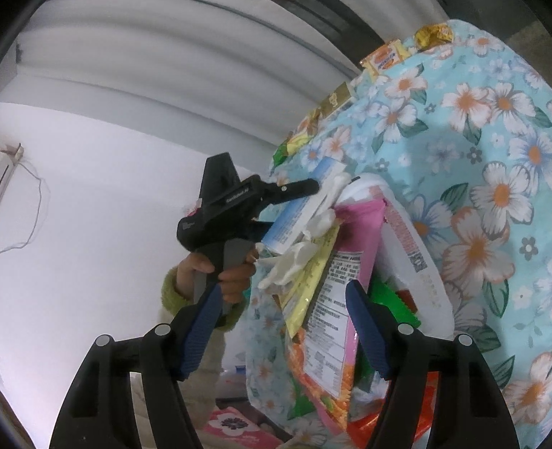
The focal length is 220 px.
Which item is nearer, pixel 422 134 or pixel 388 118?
pixel 422 134

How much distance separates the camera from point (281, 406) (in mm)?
227

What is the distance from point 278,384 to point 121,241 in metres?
1.462

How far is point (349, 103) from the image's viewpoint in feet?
0.953

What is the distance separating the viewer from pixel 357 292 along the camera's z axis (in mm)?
98

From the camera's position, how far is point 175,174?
4.168ft

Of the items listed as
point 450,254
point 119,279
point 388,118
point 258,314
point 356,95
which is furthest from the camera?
point 119,279

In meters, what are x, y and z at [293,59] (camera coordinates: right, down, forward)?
(0.075, -0.811, 0.865)

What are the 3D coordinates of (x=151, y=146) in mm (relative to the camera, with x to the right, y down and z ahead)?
(-717, -453, 1084)

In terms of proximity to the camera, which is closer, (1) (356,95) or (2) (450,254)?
(2) (450,254)

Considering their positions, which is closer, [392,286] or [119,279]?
[392,286]

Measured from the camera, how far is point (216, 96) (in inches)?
42.69

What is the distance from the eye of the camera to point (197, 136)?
118.0 cm

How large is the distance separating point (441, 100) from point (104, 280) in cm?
178.3

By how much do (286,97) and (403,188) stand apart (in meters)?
1.135

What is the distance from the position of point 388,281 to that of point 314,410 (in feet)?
0.569

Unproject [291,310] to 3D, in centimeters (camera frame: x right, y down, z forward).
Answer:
(1.3, 7.7, 18.8)

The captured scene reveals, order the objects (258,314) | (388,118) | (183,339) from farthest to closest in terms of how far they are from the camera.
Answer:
(258,314) > (388,118) > (183,339)

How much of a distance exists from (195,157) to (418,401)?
1334mm

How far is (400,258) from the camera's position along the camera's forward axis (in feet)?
0.427

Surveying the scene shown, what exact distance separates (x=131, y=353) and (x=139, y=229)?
5.004 feet

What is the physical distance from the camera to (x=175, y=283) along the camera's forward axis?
216mm

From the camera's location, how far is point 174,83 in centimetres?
96.7
